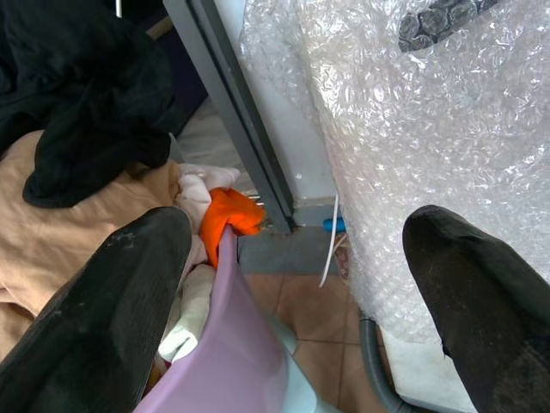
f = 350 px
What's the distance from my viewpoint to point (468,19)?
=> around 0.156 m
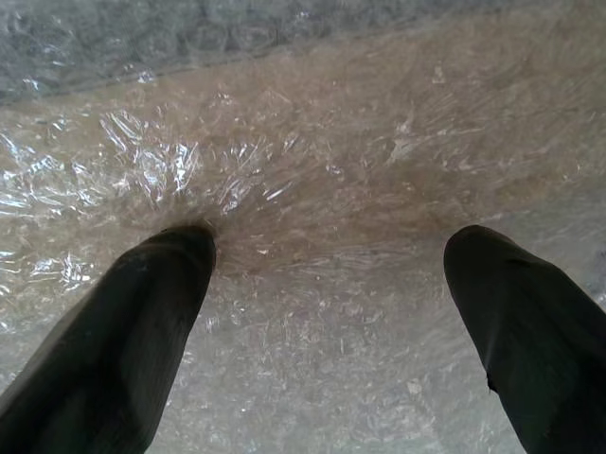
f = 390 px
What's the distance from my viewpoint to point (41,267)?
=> around 0.093 m
